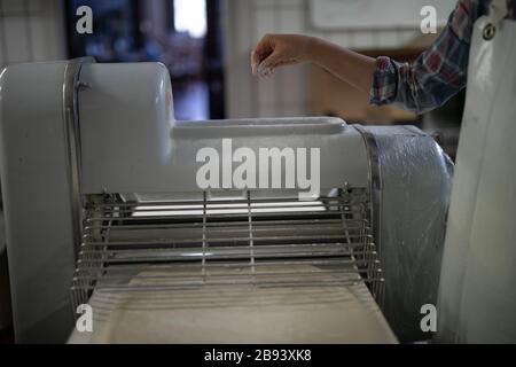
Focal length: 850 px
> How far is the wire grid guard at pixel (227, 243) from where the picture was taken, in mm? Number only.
1839
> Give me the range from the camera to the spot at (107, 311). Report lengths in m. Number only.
1.642
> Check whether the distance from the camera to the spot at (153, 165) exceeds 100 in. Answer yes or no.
No.
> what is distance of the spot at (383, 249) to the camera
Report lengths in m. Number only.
1.841
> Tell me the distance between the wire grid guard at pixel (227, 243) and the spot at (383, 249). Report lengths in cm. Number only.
33.9
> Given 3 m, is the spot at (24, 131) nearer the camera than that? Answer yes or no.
Yes.
